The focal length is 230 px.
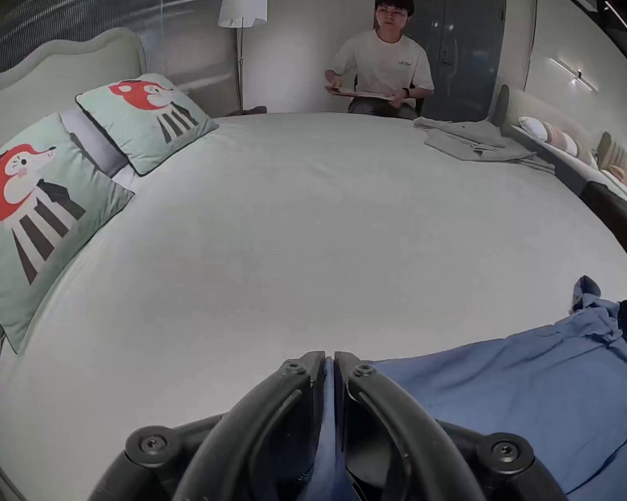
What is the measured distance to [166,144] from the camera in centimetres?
56.9

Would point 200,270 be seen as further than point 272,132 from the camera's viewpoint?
No

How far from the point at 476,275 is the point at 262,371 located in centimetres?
26.5

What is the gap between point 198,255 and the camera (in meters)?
0.28

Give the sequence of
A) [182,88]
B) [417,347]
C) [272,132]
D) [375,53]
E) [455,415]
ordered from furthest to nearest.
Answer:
[182,88] → [375,53] → [272,132] → [417,347] → [455,415]

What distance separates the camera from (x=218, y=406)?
0.16m

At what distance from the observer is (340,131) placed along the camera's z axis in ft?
2.18

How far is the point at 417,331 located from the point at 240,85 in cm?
256.9

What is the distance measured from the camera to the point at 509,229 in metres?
0.31

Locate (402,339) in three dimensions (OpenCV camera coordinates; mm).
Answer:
(81, 83, 195)

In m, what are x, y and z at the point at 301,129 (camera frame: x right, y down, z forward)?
(-0.043, -0.387, 0.688)

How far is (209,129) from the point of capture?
74.2cm

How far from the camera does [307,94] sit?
2015 millimetres

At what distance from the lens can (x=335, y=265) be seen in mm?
265

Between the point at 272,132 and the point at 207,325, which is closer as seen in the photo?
the point at 207,325

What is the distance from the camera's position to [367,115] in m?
0.87

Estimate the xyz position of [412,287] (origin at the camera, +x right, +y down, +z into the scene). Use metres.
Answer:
(0.107, 0.041, 0.237)

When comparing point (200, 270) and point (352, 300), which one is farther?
point (200, 270)

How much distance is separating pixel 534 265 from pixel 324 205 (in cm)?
34.7

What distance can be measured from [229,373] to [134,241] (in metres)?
0.29

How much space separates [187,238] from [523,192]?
2.411ft

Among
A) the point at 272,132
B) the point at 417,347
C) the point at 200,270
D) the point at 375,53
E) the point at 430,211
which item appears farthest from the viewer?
the point at 375,53

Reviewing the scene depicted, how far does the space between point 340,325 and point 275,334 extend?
6.1 cm
